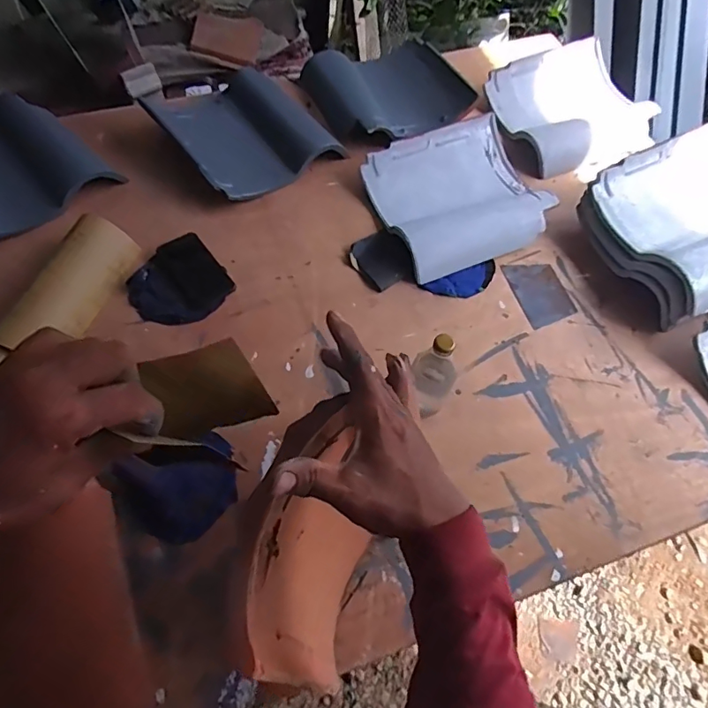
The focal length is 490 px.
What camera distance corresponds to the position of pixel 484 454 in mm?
749

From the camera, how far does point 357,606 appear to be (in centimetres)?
62.6

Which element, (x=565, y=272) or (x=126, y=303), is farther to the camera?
(x=565, y=272)

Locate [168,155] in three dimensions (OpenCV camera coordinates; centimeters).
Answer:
(-39.5, -42.2, 105.3)

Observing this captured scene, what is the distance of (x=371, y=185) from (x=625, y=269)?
1.677 ft

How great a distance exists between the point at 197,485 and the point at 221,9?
5.174 feet

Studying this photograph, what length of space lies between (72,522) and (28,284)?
0.424 m

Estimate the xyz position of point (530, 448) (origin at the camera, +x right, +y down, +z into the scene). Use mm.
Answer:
(268, 143, 753)

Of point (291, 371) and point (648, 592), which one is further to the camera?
point (648, 592)

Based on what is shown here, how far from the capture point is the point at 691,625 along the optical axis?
131.9 cm

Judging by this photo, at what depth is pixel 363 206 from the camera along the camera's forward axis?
3.303ft

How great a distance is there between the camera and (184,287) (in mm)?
857

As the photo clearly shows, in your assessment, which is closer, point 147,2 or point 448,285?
point 448,285

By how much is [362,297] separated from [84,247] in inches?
18.85

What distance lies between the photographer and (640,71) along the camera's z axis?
1.585 meters

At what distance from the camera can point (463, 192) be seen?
103.4 centimetres

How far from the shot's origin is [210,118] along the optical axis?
103.6 cm

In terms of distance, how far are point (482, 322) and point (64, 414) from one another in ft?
2.386

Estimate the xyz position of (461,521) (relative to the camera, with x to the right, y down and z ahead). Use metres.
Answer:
(0.072, 0.112, 0.332)

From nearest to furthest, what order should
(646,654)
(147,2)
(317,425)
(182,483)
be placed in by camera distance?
(317,425)
(182,483)
(646,654)
(147,2)

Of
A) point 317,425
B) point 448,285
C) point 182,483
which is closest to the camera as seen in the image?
point 317,425

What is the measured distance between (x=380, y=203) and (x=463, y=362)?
0.393 metres

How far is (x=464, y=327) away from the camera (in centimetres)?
86.4
